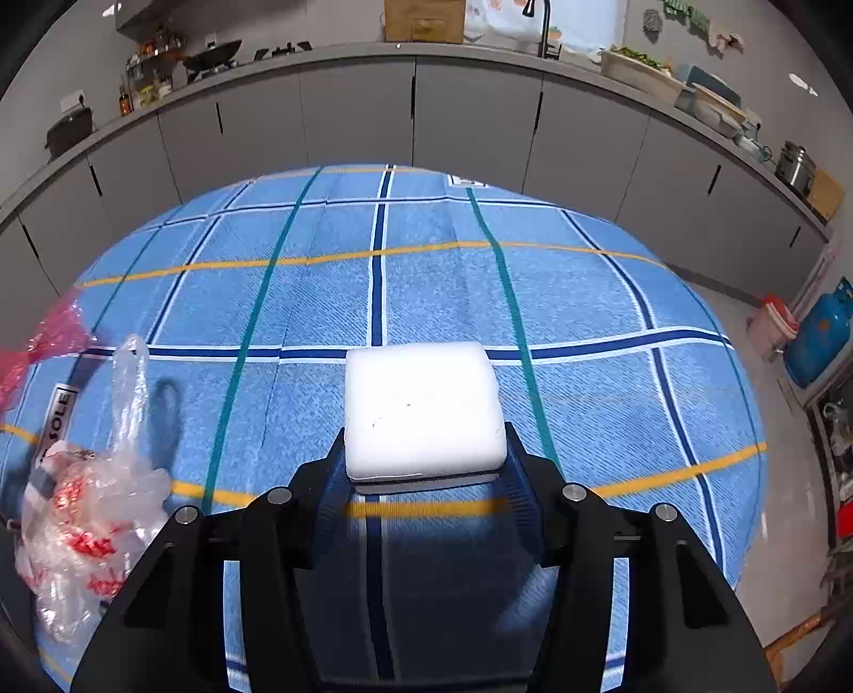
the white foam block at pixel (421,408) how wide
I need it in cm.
5.4
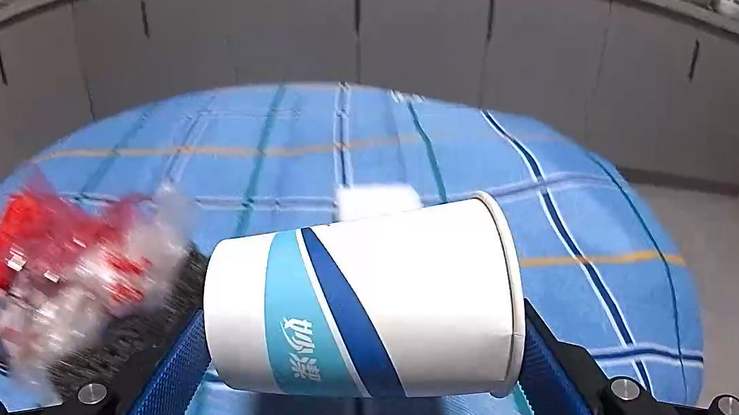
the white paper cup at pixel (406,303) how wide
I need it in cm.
5.1
